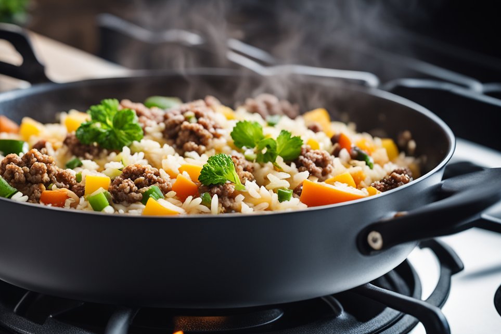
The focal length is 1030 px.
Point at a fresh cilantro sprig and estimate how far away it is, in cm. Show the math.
Position in the image: (267, 144)
Edges: (231, 131), (300, 152)
Apparent size = √((300 − 231)² + (152 − 131)²) = 72 px
Actual size ≈ 3.7 cm
Depth = focal length × actual size ÷ apparent size = 1030 × 3.7 ÷ 72 = 52.9 cm
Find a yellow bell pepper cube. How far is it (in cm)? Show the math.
Position in the image: (158, 208)
Edges: (145, 205), (179, 212)
Apparent size = √((179 − 145)² + (212 − 205)²) = 35 px
Actual size ≈ 1.6 cm
Depth = focal length × actual size ÷ apparent size = 1030 × 1.6 ÷ 35 = 47.1 cm
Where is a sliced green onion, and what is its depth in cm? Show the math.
Position in the image: (162, 102)
Edges: (144, 102), (182, 102)
Apparent size = 182 − 144 = 38 px
Actual size ≈ 2.3 cm
Depth = focal length × actual size ÷ apparent size = 1030 × 2.3 ÷ 38 = 62.3 cm
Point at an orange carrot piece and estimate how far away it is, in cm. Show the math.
Position in the image: (325, 194)
Edges: (302, 192), (366, 196)
Apparent size = √((366 − 302)² + (196 − 192)²) = 64 px
Actual size ≈ 3.1 cm
Depth = focal length × actual size ÷ apparent size = 1030 × 3.1 ÷ 64 = 49.9 cm
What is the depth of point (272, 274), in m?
0.438
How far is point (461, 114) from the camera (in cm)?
64.5
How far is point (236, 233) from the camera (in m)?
0.423
